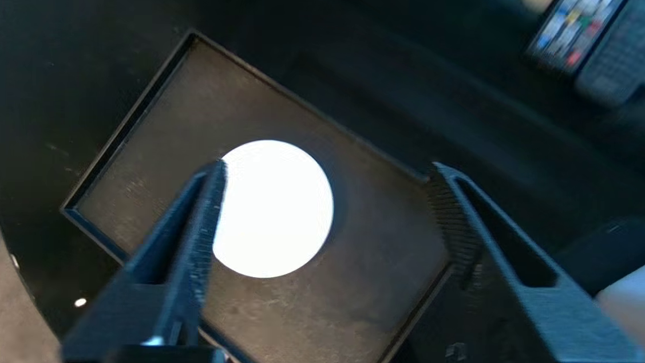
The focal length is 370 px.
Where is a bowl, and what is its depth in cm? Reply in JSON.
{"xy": [273, 207], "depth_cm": 35.7}
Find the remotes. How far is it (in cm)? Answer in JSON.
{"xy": [596, 29], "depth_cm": 34.4}
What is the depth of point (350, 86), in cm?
39.2
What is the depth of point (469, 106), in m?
0.368
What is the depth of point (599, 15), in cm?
34.5
